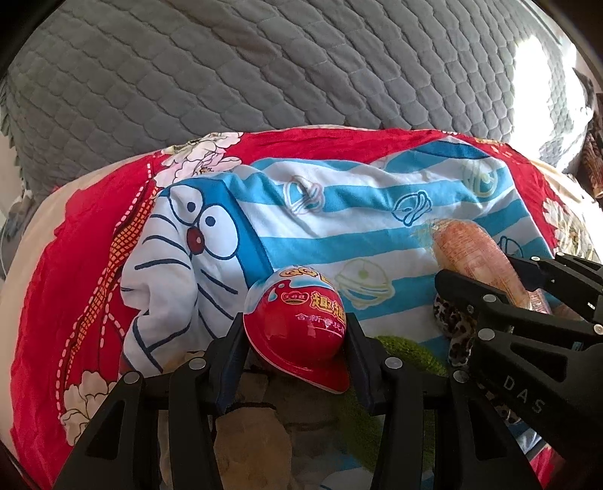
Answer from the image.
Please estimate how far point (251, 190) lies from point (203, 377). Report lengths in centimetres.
12.0 centimetres
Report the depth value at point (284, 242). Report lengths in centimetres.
16.8 centimetres
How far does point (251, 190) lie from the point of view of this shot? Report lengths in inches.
6.0 inches
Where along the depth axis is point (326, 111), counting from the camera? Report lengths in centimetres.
32.2 centimetres
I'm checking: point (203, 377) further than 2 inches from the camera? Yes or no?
Yes
